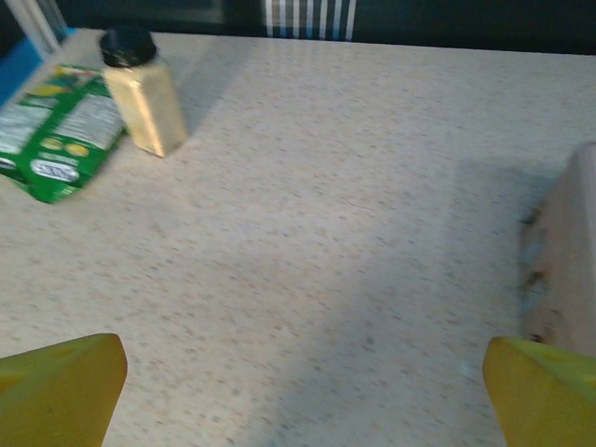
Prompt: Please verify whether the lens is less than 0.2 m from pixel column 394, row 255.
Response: no

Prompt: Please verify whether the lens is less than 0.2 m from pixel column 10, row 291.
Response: no

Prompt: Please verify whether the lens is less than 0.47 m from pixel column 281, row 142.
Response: yes

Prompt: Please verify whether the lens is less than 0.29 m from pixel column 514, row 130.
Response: no

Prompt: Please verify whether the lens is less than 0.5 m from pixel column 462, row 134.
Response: yes

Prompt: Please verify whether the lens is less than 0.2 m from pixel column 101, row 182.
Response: no

